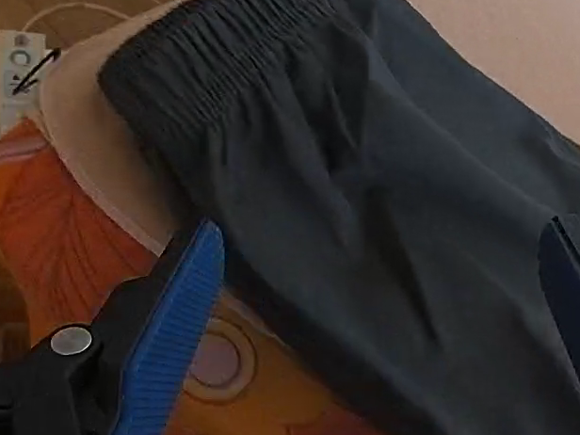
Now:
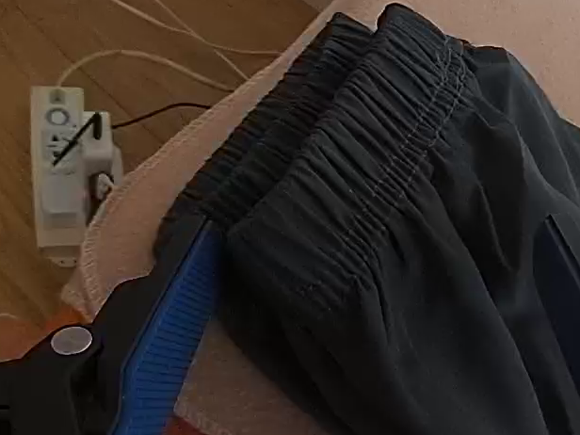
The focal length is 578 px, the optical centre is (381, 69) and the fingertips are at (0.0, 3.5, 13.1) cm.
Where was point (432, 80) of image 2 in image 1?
out of view
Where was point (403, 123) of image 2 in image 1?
[266, 20]
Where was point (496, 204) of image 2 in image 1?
[345, 95]
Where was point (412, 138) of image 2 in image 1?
[271, 32]
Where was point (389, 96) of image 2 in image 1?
out of view
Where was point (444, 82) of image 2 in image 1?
out of view
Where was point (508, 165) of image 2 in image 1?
[358, 66]
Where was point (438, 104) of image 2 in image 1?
[300, 12]
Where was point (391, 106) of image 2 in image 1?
[258, 6]
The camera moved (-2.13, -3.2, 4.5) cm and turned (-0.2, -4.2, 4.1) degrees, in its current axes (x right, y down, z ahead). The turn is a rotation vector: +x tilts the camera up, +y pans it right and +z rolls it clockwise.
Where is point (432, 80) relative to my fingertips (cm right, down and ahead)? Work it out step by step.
In image 1: out of view, so can't triangulate
Depth by eye ≈ 15.0 cm
Right of the camera = (x − centre x) × depth ÷ focal length = (432 − 381) × 15.0 ÷ 578 = 1.3 cm
Down from the camera = (y − centre y) × depth ÷ focal length = (80 − 69) × 15.0 ÷ 578 = 0.3 cm
Offset = (right, down, depth) − fingertips = (1.3, 0.3, 15.0) − (0.0, 3.5, 13.1) = (1.3, -3.2, 1.9) cm
Is that point where the fingertips would close? no
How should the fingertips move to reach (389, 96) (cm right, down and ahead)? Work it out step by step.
In image 1: out of view, so can't triangulate
Depth by eye ≈ 14.2 cm
Right of the camera = (x − centre x) × depth ÷ focal length = (389 − 381) × 14.2 ÷ 578 = 0.2 cm
Down from the camera = (y − centre y) × depth ÷ focal length = (96 − 69) × 14.2 ÷ 578 = 0.7 cm
Offset = (right, down, depth) − fingertips = (0.2, 0.7, 14.2) − (0.0, 3.5, 13.1) = (0.2, -2.8, 1.1) cm
Is that point where the fingertips would close? no
